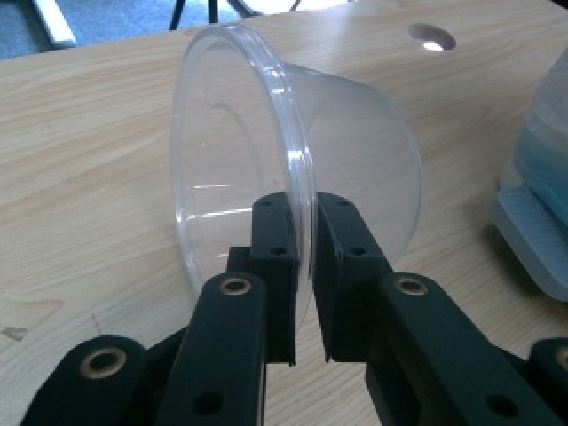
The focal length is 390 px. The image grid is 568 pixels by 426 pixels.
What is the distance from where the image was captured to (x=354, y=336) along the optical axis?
0.083 meters

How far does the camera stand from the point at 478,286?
0.221 m

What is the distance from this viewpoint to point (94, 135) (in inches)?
9.24

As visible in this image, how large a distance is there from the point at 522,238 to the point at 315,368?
5.08 inches

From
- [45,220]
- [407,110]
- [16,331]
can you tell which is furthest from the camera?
[407,110]

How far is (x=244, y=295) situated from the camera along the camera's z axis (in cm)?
7.0

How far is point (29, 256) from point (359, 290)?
17.3 centimetres

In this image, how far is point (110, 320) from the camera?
17.1cm

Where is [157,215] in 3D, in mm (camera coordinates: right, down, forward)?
(-70, 2, 209)

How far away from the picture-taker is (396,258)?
21.8cm

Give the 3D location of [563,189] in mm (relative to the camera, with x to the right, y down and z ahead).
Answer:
(146, -13, 208)

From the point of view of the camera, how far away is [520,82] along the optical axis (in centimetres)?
37.0

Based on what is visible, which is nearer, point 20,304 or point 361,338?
point 361,338

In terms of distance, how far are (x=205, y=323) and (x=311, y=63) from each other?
303 millimetres

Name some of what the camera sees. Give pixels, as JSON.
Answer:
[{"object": "clear plastic cup", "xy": [291, 167]}]

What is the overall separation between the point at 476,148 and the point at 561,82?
86mm

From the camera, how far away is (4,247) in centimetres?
18.1

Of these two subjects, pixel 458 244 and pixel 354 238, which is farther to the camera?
pixel 458 244
